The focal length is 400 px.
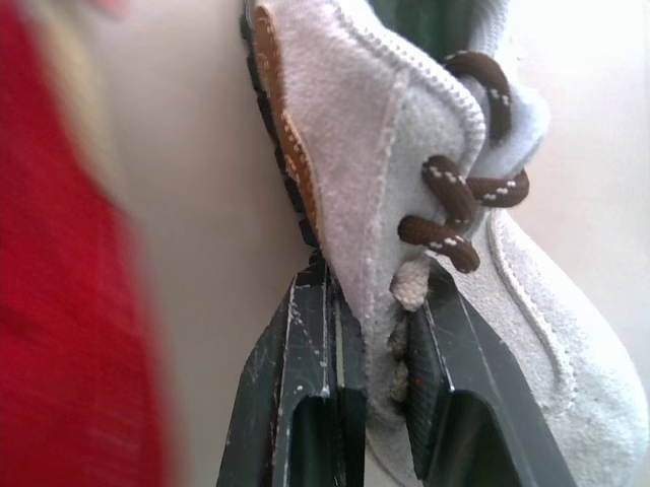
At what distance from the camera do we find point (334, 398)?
0.060 meters

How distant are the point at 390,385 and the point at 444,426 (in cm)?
1.3

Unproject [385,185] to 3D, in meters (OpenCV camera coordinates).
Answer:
(0.009, -0.008, 0.062)

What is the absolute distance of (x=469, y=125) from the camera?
60 mm

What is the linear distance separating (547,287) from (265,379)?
0.068 m

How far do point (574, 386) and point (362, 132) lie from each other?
2.69 inches

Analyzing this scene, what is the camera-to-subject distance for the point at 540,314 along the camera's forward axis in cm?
8.7

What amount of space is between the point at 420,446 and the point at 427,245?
0.033 meters

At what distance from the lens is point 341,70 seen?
6.4cm

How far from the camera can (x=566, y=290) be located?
3.66 inches

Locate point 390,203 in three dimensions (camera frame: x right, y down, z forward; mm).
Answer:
(10, -6, 63)

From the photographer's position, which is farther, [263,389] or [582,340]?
[582,340]

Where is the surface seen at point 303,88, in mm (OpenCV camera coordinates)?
(-4, -27, 71)

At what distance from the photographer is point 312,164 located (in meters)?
0.072

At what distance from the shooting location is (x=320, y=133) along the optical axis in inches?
2.76

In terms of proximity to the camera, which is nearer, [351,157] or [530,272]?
[351,157]

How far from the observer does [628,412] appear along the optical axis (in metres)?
0.082

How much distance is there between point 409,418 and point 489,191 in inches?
1.62

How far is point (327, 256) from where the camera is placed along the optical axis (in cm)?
7.4

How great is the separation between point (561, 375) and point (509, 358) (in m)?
0.030
